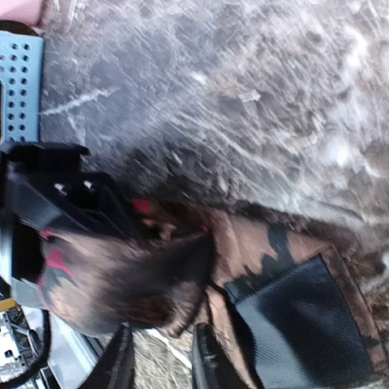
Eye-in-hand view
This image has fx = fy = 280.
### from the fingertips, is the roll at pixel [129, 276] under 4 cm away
yes

